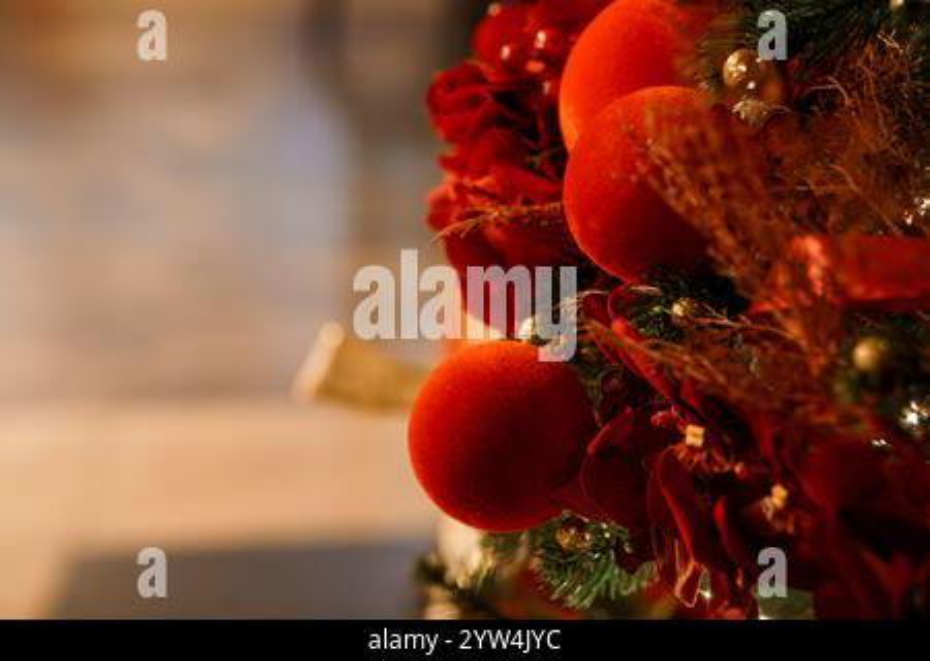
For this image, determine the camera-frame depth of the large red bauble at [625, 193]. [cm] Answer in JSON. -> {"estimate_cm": 79.1}
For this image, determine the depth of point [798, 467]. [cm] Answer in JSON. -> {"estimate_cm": 73.2}
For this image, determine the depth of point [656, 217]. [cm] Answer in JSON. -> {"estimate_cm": 79.2}
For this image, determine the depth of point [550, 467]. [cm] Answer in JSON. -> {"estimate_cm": 85.1}
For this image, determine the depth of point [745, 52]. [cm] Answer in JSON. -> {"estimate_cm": 80.6}
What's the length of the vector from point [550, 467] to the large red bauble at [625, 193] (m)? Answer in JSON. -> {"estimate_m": 0.139}
